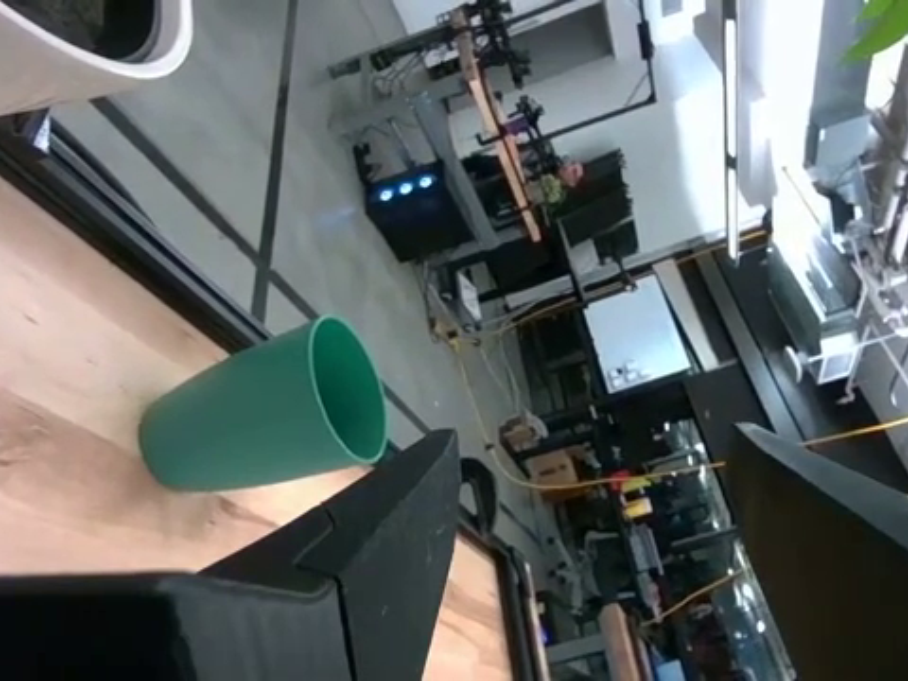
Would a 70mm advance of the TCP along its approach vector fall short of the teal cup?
Yep
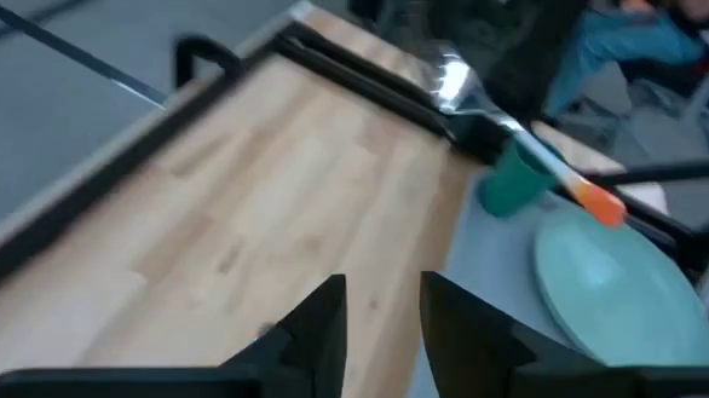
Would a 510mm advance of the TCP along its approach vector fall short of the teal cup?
Nope
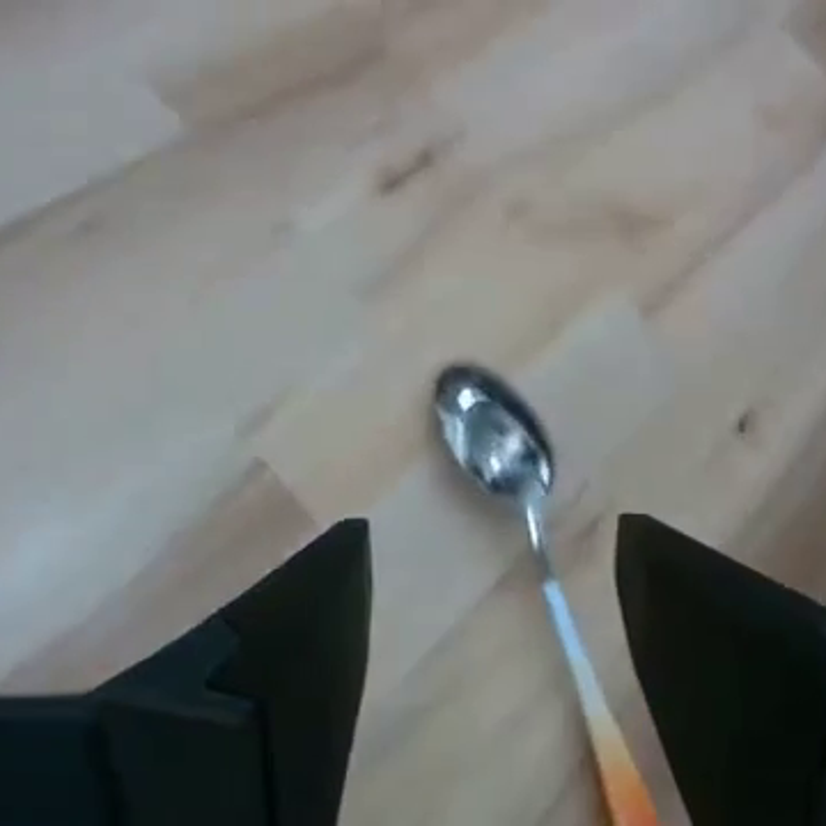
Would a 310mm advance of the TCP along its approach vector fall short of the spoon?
Nope
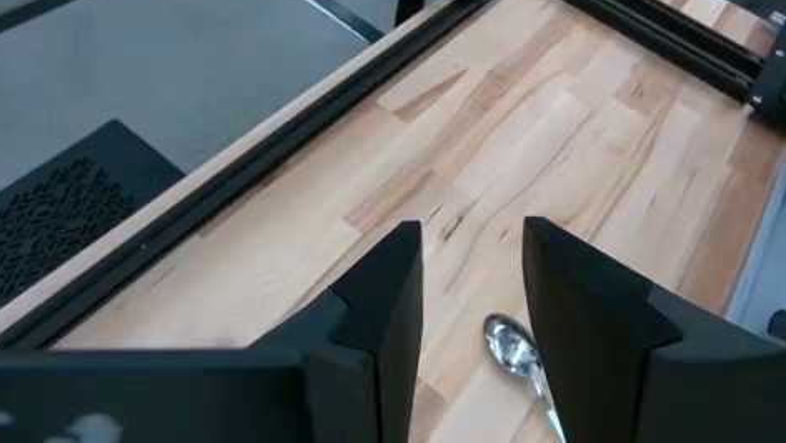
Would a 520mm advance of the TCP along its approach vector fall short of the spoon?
Nope
